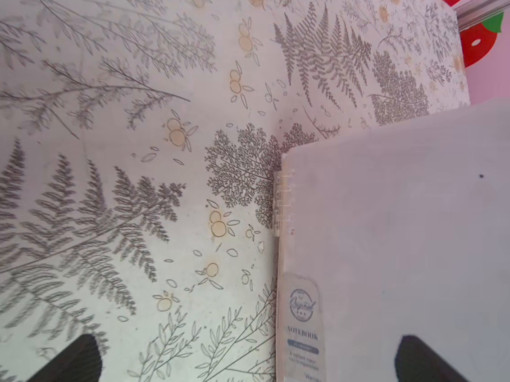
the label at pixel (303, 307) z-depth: 18.4 cm.
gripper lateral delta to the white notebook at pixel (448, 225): Right: 8.8 cm.
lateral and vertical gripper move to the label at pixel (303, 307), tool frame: Right: 2.9 cm; down: 6.3 cm.
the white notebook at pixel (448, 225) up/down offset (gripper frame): Up: 0.6 cm.
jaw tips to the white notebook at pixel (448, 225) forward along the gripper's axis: 5.1 cm.
